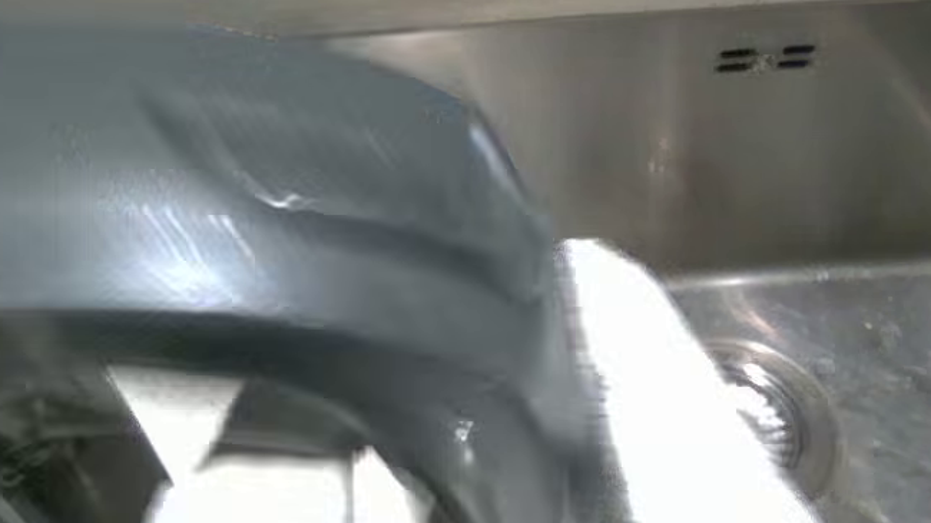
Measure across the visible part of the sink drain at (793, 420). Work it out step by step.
Actual size: about 9.3 cm
Opposite edges: (737, 341), (831, 473)
Apparent size = sqrt((831 - 737)^2 + (473 - 341)^2) = 162 px
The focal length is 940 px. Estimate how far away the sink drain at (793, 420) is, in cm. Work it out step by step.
Depth = focal length * actual size / apparent size = 940 * 9.3 / 162 = 54.0 cm
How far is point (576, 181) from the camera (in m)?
0.519
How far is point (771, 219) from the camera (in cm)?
56.0
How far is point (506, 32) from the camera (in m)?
0.432
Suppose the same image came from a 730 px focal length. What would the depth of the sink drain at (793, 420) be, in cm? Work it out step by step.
Depth = focal length * actual size / apparent size = 730 * 9.3 / 162 = 41.9 cm
